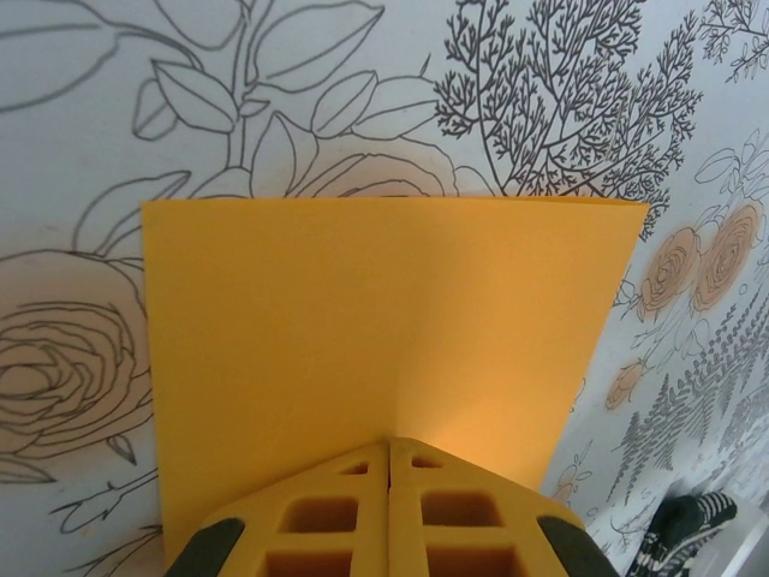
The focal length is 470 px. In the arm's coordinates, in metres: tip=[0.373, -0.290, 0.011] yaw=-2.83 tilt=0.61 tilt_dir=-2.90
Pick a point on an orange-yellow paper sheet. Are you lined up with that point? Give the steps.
Orange-yellow paper sheet: pixel (321, 327)
Going straight down, the gripper lands at: (385, 460)
Gap right in the picture ≈ -0.012 m
Gap up in the picture ≈ 0.038 m
Picture right, in the arm's axes = (cos(yaw), sin(yaw)) = (cos(-2.83), sin(-2.83)) = (-0.952, -0.307)
Picture up, in the arm's axes = (-sin(yaw), cos(yaw)) = (0.307, -0.952)
Move = gap right * picture right + gap up * picture up = -0.012 * (-0.952, -0.307) + 0.038 * (0.307, -0.952) = (0.023, -0.032) m
New position = tip + move = (0.373, -0.290) + (0.023, -0.032) = (0.396, -0.322) m
Length of the move = sqrt(0.023^2 + (-0.032)^2) = 0.039 m
Lined up (within 0.02 m)? 0.039 >= 0.02, so no
